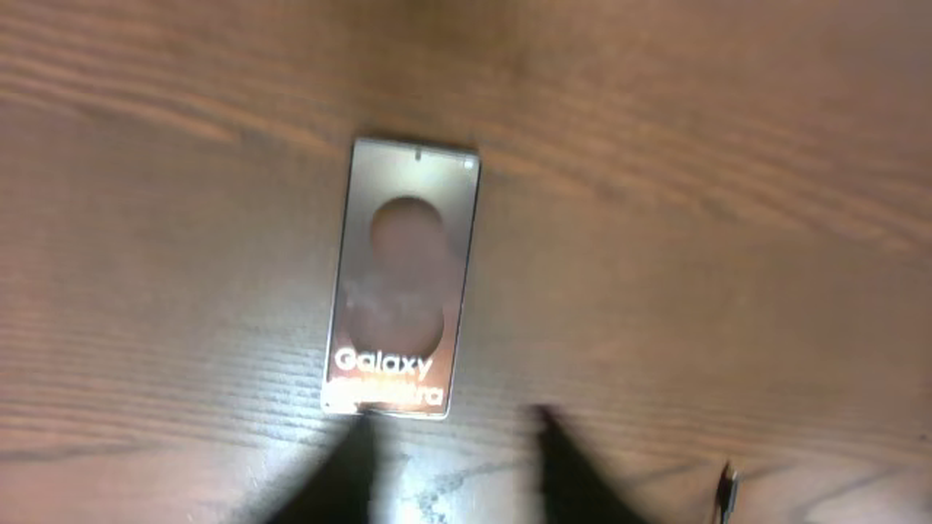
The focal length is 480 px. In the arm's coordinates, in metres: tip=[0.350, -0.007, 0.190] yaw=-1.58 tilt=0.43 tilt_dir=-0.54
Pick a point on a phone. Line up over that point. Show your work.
Phone: pixel (412, 191)
Where the gripper would land: (394, 289)
Offset right in the image ≈ 0.010 m
Offset up in the image ≈ 0.058 m
Image right, in the arm's axes = (cos(yaw), sin(yaw)) = (cos(-1.58), sin(-1.58)) = (-0.009, -1.000)
Image up, in the arm's axes = (-sin(yaw), cos(yaw)) = (1.000, -0.009)
Move = offset right · image right + offset up · image up = 0.010 · (-0.009, -1.000) + 0.058 · (1.000, -0.009) = (0.058, -0.011) m
Target = tip + move = (0.350, -0.007) + (0.058, -0.011) = (0.408, -0.018) m
Length of the move = √(0.058² + (-0.011)²) = 0.059 m
Already lined up (within 0.02 m)? 0.059 ≥ 0.02, so no
